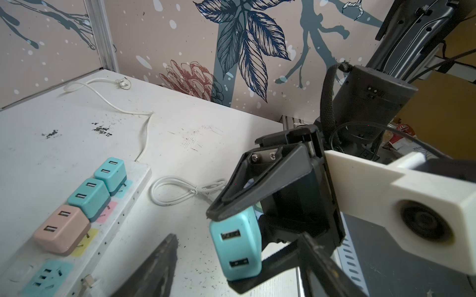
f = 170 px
Does the pale pink USB plug come before or after the image centre in a right-to-left scan?
Answer:
after
The power strip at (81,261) should sit in the middle of the final image. Adding canvas is not allowed, only trimming: which side, right or left?
Answer:
right
